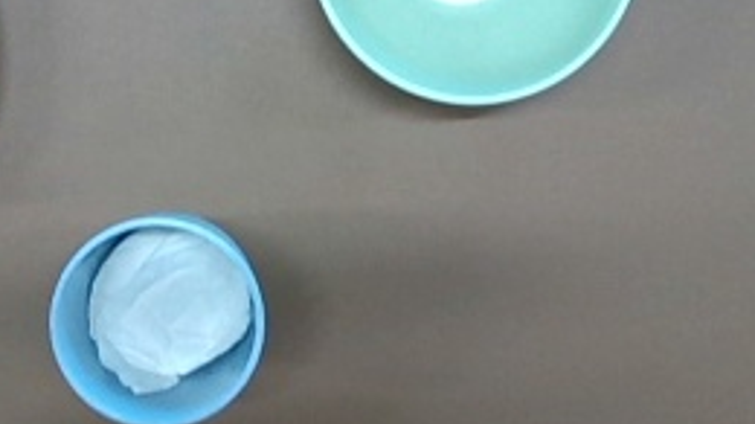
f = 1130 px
> is the blue cup @ x=184, y=405 over 6 in wide
A: Yes
B: No
B: No
> Please tell me the depth of the blue cup @ x=184, y=405 as seen from the camera.
A: 17.2 in
B: 10.7 in
A: 17.2 in
